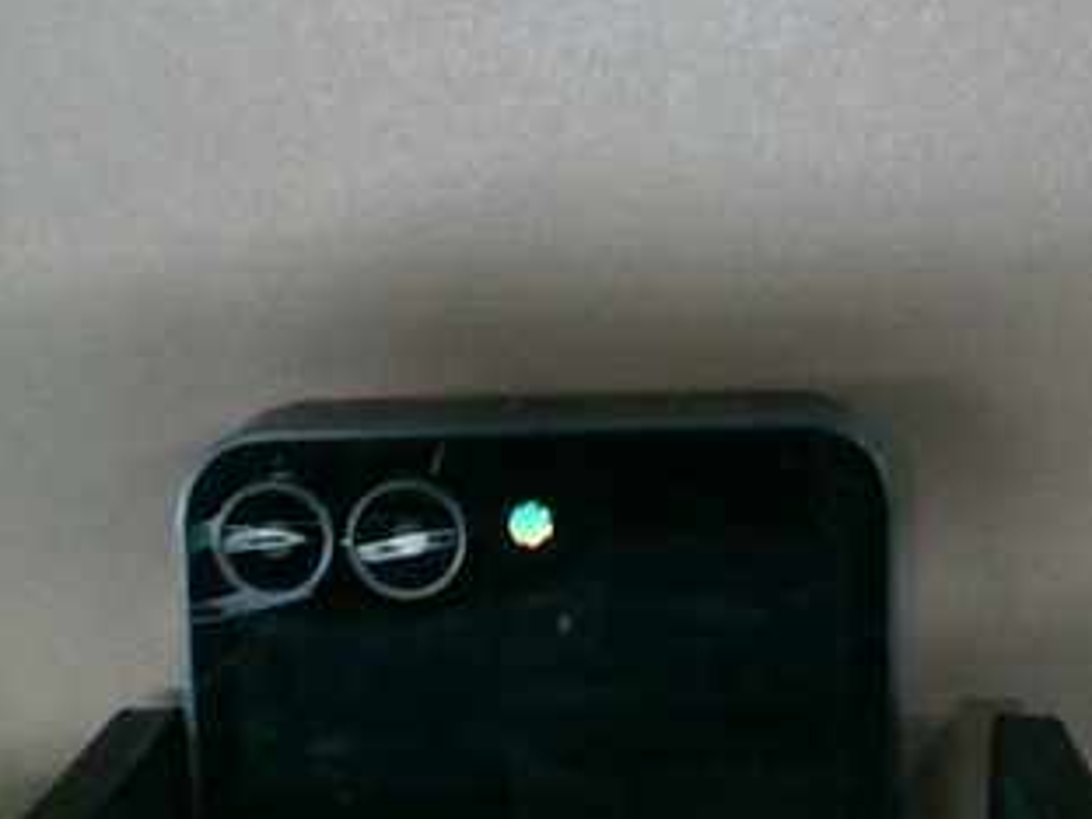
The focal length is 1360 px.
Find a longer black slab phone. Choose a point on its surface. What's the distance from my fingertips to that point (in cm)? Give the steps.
Where the fingertips would meet: pixel (594, 745), depth ~ 16.4 cm
Longer black slab phone: pixel (540, 691), depth ~ 13.5 cm
Ahead = object depth - fingertip depth = 13.5 - 16.4 = -2.9 cm
Right of the fingertips ~ -0.3 cm
Down from the fingertips ~ -1.7 cm
Straight-line distance = sqrt(ahead**2 + right**2 + down**2) = sqrt((-2.9)**2 + (-0.3)**2 + (-1.7)**2) = 3.4 cm
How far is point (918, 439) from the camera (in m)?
0.148
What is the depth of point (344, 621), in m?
0.134
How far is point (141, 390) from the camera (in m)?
0.147
